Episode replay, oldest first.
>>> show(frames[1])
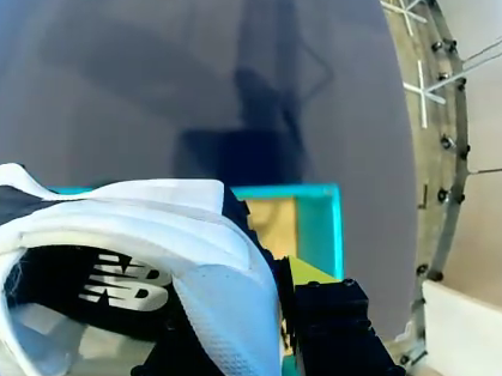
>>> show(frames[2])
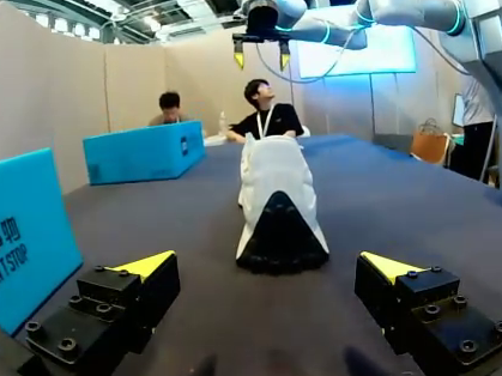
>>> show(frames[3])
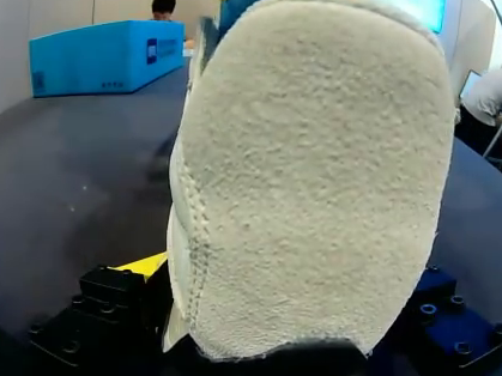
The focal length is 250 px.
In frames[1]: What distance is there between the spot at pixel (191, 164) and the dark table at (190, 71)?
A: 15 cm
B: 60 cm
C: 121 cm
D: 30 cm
A: 15 cm

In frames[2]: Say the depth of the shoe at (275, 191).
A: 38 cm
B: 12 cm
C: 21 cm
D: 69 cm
C: 21 cm

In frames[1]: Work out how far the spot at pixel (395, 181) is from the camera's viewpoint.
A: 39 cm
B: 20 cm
A: 39 cm

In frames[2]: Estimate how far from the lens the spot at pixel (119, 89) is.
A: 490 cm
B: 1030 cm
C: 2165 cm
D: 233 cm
D: 233 cm

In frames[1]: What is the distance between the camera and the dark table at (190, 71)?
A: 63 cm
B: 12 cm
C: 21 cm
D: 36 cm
D: 36 cm

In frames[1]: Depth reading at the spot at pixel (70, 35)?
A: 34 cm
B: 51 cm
A: 34 cm

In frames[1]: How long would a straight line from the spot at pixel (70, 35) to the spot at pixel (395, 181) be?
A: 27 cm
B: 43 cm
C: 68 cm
C: 68 cm

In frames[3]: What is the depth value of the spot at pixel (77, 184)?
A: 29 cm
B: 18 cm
B: 18 cm

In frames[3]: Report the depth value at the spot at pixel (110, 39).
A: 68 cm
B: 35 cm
B: 35 cm

